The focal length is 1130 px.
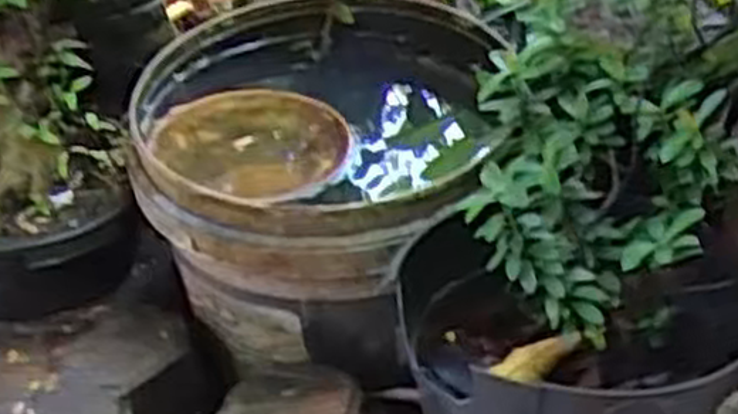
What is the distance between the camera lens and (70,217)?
859 millimetres

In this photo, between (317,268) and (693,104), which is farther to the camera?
(317,268)

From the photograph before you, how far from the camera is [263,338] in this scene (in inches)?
33.25

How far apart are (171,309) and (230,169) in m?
0.13

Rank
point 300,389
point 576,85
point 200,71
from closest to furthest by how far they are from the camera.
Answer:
point 576,85, point 300,389, point 200,71

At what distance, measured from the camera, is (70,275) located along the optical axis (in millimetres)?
854

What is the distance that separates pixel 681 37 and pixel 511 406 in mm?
248

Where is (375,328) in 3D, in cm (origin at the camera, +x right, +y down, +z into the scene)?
(0.5, 8.8, 82.2)

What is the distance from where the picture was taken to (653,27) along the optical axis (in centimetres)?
69.9

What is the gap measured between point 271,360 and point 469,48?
0.30m

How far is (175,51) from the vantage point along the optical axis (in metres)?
0.91

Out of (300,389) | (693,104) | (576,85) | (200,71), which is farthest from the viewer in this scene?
(200,71)

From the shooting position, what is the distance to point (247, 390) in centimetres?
81.2

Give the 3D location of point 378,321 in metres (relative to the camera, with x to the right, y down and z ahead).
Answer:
(0.007, 0.083, 0.819)

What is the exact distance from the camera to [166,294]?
91.3 centimetres

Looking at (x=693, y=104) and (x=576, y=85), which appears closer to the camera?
(x=693, y=104)

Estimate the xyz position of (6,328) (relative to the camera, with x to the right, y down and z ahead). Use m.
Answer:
(-0.280, 0.094, 0.892)

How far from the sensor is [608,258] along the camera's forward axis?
65.4 cm

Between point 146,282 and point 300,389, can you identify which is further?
point 146,282

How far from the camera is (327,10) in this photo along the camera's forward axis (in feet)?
3.12

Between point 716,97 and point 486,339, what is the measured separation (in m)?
0.24

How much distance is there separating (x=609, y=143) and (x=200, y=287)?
1.075ft

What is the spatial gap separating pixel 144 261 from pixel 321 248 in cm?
22.5
